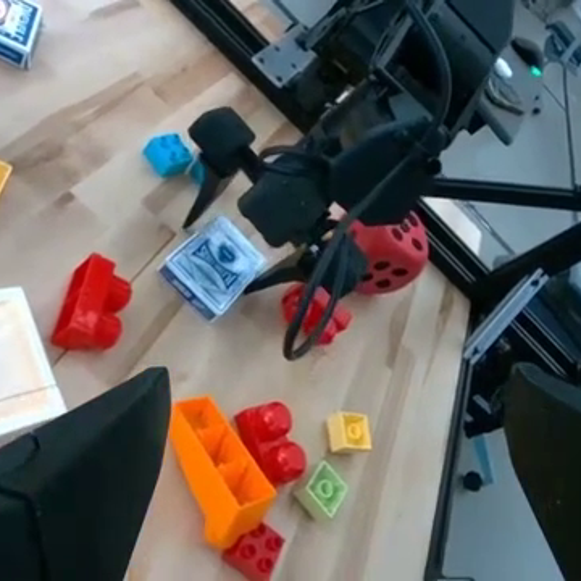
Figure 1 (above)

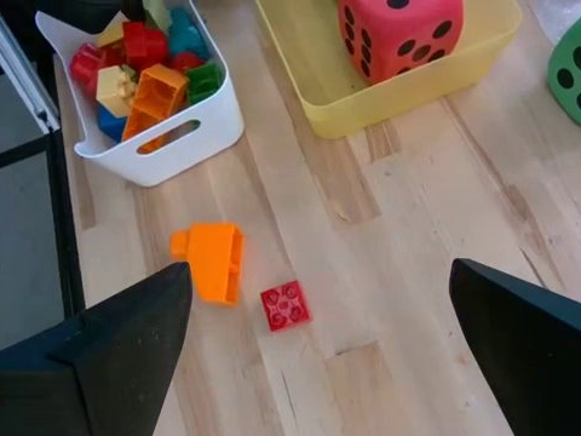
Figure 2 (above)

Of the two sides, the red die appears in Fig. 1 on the right.
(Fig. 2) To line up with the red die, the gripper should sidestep right.
